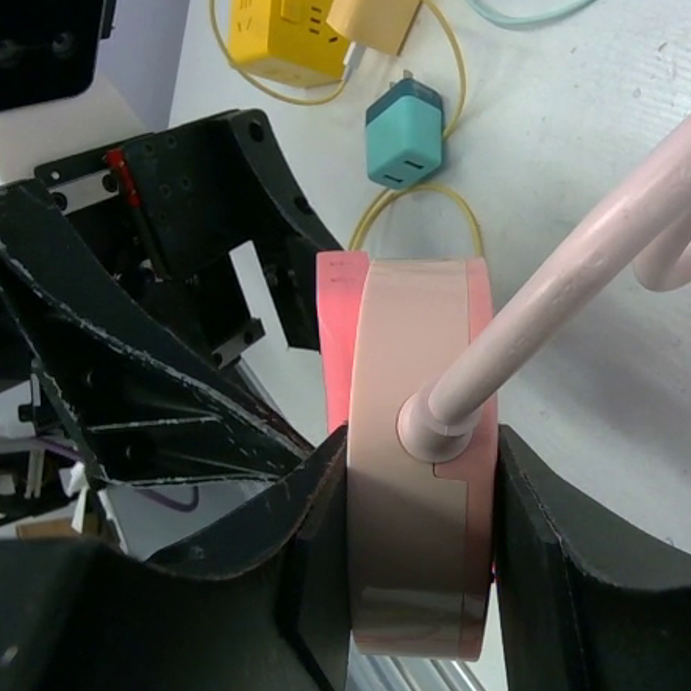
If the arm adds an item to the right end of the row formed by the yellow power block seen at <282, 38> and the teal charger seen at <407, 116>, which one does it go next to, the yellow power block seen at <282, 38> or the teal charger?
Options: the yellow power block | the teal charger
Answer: the teal charger
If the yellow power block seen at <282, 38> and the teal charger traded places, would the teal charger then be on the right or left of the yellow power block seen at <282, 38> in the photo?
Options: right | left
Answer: left
